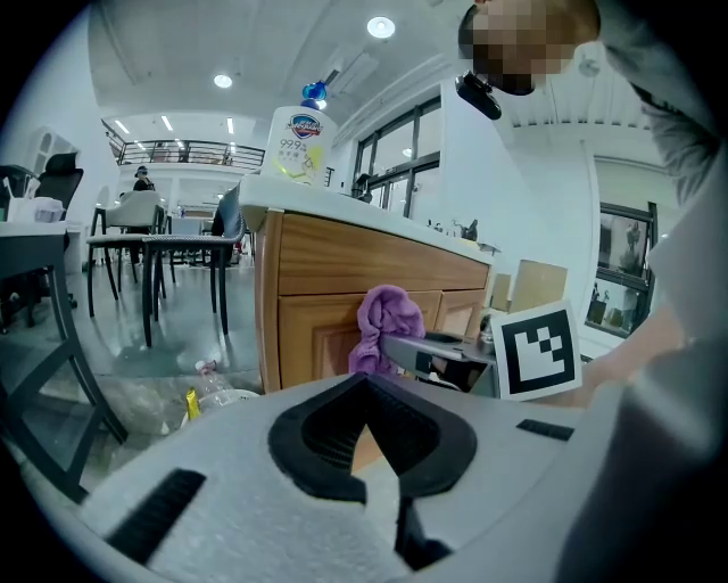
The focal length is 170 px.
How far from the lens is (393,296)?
0.191 meters

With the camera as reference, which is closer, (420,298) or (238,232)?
(420,298)

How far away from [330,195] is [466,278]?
352 mm

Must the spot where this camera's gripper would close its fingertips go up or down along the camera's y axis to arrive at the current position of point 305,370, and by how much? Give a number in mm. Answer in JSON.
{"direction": "down", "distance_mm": 39}

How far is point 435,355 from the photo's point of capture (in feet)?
0.465

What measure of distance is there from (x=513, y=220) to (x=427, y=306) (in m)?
2.659

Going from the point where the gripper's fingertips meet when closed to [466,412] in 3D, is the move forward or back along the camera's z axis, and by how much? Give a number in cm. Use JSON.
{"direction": "back", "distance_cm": 5.1}

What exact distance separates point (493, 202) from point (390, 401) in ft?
9.864

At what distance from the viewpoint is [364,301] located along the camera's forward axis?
18.7cm

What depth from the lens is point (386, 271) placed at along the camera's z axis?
211 millimetres

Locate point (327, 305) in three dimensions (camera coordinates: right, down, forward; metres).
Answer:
(-0.037, 0.018, 0.176)

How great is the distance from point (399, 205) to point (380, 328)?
4.269m

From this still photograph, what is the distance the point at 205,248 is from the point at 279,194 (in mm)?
707

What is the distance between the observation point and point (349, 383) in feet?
0.305

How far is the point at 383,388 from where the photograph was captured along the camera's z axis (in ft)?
0.280

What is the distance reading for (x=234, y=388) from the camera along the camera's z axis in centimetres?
42.1

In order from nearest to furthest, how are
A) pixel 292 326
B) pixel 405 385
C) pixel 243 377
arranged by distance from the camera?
pixel 405 385, pixel 292 326, pixel 243 377

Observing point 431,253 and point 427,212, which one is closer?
point 431,253

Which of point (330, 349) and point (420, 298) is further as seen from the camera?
point (420, 298)

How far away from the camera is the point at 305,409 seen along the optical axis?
65 millimetres

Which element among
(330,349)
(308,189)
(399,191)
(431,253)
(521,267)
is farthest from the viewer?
(399,191)

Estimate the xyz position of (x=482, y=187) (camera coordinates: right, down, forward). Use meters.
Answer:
(1.836, -1.549, 2.092)

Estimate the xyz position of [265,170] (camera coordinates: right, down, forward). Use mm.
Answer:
(-121, -148, 174)

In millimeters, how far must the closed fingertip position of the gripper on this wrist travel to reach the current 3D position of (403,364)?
72

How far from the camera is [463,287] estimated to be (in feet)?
1.192

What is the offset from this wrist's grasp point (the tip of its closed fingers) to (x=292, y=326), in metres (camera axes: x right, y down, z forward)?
(-0.076, -0.017, 0.049)

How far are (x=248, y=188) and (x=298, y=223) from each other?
1.97 inches
